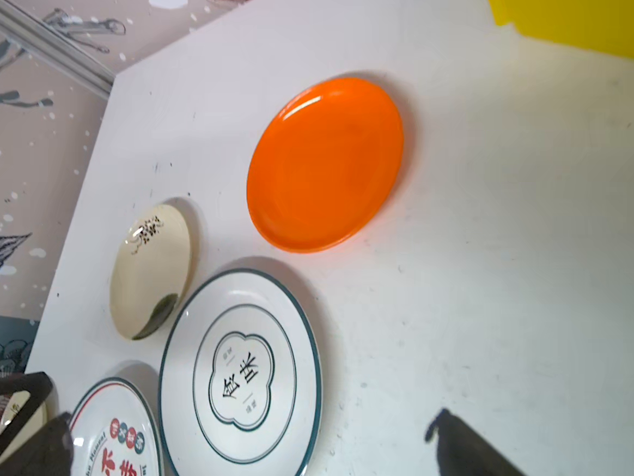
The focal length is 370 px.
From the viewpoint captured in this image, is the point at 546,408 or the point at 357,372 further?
the point at 357,372

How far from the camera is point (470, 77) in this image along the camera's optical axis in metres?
0.292

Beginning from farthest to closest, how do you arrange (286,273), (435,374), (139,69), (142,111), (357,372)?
(139,69) > (142,111) > (286,273) > (357,372) > (435,374)

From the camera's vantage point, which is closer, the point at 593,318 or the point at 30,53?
the point at 593,318

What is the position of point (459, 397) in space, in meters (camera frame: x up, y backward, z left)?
(-0.088, -0.240, -0.081)

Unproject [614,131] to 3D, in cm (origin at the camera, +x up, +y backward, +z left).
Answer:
(5.7, -23.9, -16.5)

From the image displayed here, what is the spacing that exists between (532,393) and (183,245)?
33.4 centimetres

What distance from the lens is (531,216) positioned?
248mm

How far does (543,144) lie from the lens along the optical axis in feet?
0.838

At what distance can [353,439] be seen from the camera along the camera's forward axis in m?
0.262

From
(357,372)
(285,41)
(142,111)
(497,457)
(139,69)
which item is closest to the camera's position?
(497,457)

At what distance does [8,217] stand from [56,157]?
136 millimetres

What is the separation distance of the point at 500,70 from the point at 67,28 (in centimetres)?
68.0

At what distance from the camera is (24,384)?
23.3 cm

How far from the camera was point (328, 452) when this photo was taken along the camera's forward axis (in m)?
0.268

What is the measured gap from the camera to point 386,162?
0.292 m

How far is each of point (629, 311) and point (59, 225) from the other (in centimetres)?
77.3

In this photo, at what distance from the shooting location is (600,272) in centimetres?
22.5

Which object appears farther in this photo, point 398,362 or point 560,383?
point 398,362

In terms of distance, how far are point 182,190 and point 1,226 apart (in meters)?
0.394

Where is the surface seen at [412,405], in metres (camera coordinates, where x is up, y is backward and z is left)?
(-0.099, -0.251, -0.058)

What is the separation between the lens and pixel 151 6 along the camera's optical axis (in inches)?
20.47

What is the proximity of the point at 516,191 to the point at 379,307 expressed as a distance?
111mm
